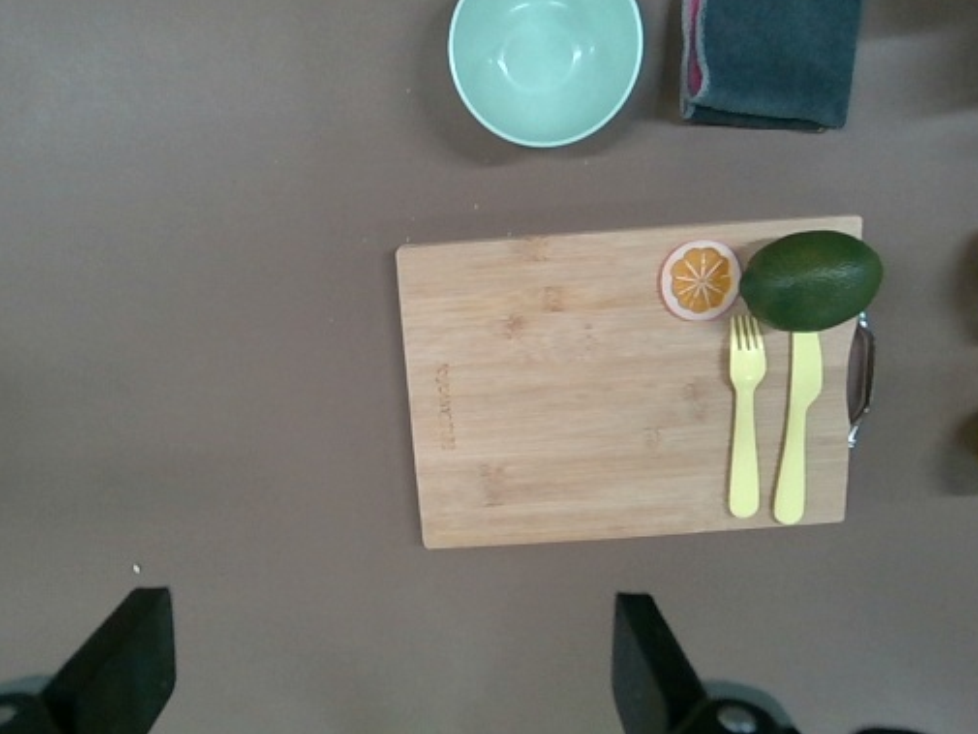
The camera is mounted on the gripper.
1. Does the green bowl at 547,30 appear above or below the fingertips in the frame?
Above.
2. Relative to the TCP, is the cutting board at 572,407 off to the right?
Yep.
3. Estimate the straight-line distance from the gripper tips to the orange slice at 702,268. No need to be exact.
17 inches.
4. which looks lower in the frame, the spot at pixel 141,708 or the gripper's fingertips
The spot at pixel 141,708.
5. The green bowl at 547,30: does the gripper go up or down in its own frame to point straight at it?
Up.
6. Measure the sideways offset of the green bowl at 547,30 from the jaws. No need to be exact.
Right: 3 inches.
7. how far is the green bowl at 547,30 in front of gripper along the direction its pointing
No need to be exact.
14 inches.
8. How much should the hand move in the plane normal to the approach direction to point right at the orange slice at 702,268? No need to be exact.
Right: 8 inches, up: 3 inches.
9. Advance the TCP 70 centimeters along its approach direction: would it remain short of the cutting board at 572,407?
Nope.
